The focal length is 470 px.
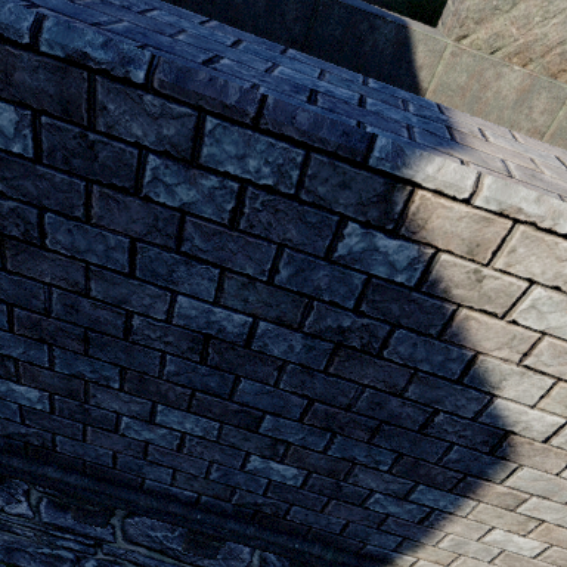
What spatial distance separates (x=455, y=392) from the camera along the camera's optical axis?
2.11 meters

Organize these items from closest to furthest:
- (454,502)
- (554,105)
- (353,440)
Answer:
(353,440) → (454,502) → (554,105)

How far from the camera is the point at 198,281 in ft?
6.56

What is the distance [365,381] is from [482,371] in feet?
1.66

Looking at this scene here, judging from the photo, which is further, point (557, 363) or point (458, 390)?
point (458, 390)

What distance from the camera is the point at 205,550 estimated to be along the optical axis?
152 inches

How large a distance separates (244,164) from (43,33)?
73 cm

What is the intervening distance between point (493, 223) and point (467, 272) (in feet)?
0.66

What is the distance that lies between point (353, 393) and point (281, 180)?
1.06 meters

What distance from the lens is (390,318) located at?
1955mm

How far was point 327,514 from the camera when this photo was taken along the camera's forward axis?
278 centimetres

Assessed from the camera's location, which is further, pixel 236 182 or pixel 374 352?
pixel 374 352

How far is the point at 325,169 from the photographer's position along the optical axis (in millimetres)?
1681

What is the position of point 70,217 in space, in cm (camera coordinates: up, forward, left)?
(25, 193, 85)

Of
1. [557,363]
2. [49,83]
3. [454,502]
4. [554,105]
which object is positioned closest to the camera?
[49,83]

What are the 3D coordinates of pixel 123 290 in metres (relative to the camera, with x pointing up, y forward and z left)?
(-0.04, 2.08, 0.70)

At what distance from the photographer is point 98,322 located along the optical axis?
7.24 feet

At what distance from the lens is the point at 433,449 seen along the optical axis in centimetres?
233

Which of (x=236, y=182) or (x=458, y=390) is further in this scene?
(x=458, y=390)

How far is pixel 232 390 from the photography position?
232 centimetres

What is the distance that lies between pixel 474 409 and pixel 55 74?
2131mm

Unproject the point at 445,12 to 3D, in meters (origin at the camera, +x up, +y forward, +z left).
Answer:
(3.09, 6.00, -1.89)

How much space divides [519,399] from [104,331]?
1942mm
